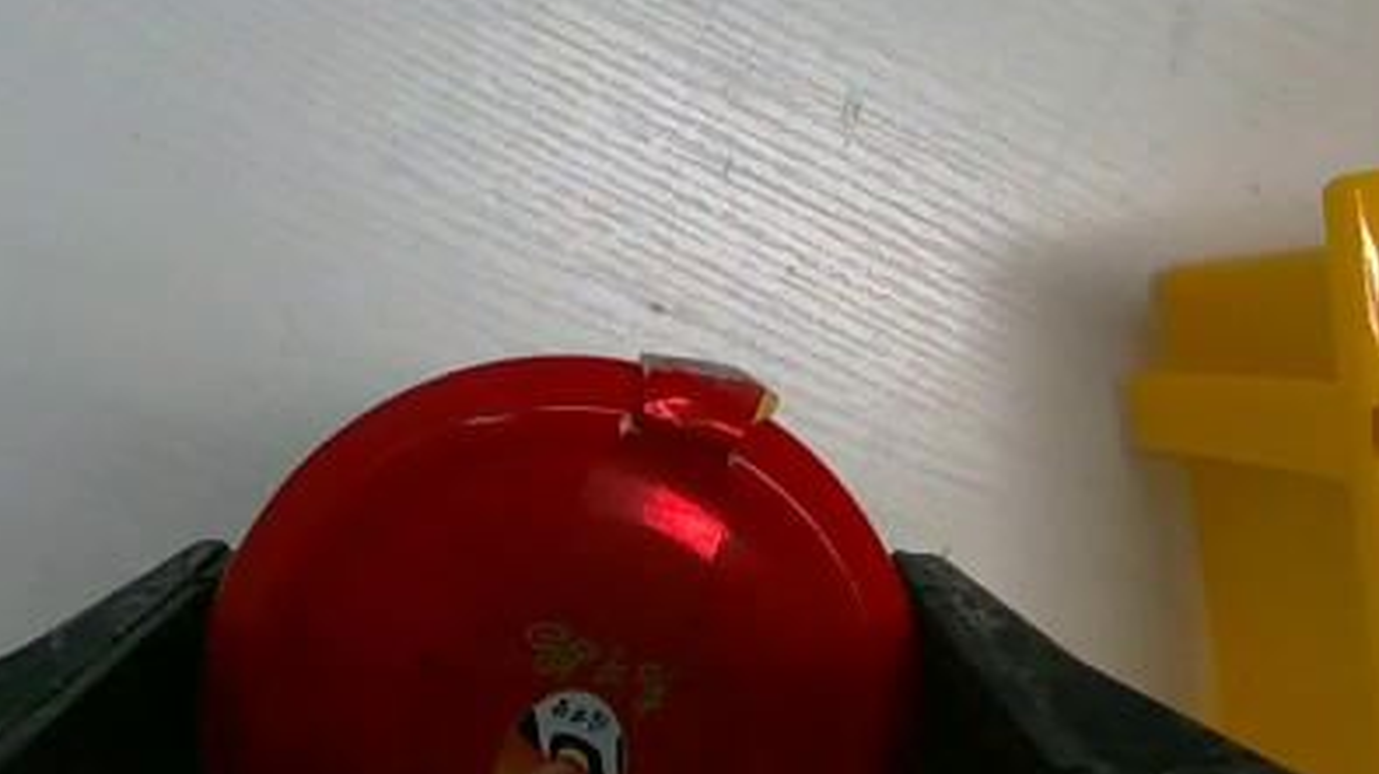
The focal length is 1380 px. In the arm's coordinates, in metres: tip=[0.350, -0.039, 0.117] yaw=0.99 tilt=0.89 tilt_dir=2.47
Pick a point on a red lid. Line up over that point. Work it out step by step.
Red lid: pixel (554, 744)
Spot straight below the gripper: (568, 581)
Gap right in the picture ≈ -0.004 m
Gap up in the picture ≈ -0.011 m
Picture right, in the arm's axes = (cos(yaw), sin(yaw)) = (cos(0.99), sin(0.99)) = (0.549, 0.836)
Picture up, in the arm's axes = (-sin(yaw), cos(yaw)) = (-0.836, 0.549)
Move = gap right × picture right + gap up × picture up = -0.004 × (0.549, 0.836) + (-0.011) × (-0.836, 0.549) = (0.007, -0.009) m
New position = tip + move = (0.350, -0.039) + (0.007, -0.009) = (0.357, -0.048) m
Distance to move = √(0.007² + (-0.009)²) = 0.011 m
Lined up before the move (within 0.02 m)? 0.011 < 0.02, so yes
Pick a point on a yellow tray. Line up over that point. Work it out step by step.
Yellow tray: pixel (1356, 660)
Spot straight below the gripper: (568, 581)
Gap right in the picture ≈ 0.116 m
Gap up in the picture ≈ -0.017 m
Picture right, in the arm's axes = (cos(yaw), sin(yaw)) = (cos(0.99), sin(0.99)) = (0.549, 0.836)
Picture up, in the arm's axes = (-sin(yaw), cos(yaw)) = (-0.836, 0.549)
Move = gap right × picture right + gap up × picture up = 0.116 × (0.549, 0.836) + (-0.017) × (-0.836, 0.549) = (0.078, 0.088) m
New position = tip + move = (0.350, -0.039) + (0.078, 0.088) = (0.428, 0.049) m
Distance to move = √(0.078² + 0.088²) = 0.118 m
Lined up before the move (within 0.02 m)? 0.118 ≥ 0.02, so no
